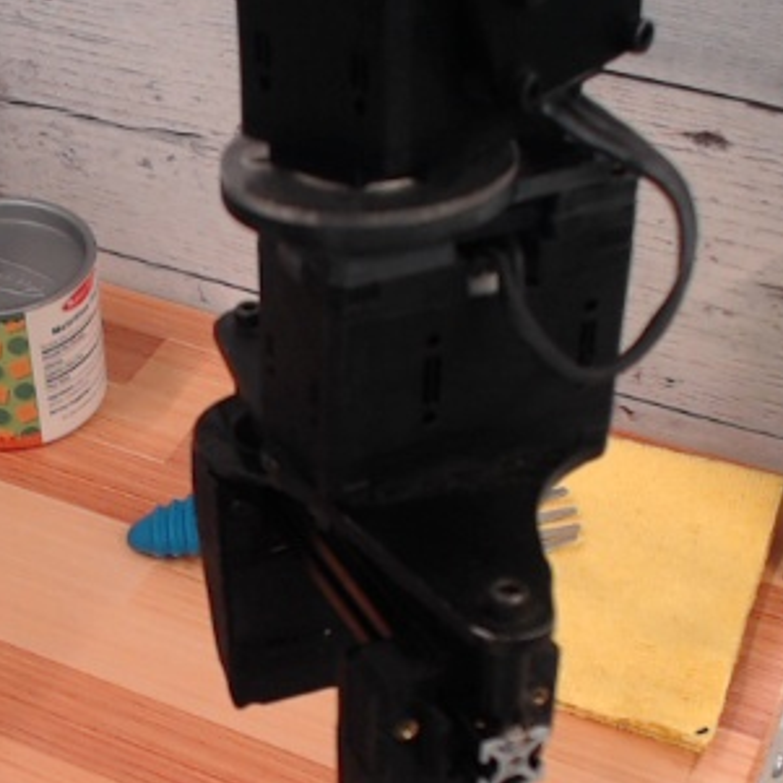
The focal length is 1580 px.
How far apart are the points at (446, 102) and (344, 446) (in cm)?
4.9
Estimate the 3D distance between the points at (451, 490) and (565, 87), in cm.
5.7
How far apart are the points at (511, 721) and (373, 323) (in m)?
0.057
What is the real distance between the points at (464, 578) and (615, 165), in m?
0.060
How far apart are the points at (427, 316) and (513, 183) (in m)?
0.021
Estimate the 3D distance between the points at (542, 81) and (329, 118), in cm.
2.7
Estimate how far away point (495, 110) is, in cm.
20.8
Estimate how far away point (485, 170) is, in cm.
20.4
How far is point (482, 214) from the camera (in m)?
0.204
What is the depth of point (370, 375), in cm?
21.8
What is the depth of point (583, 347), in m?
0.227
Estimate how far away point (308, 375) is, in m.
0.225
